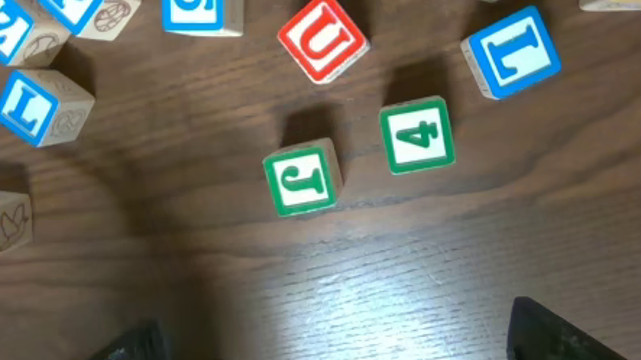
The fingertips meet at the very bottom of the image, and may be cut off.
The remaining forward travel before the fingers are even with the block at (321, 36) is 5.7 inches.
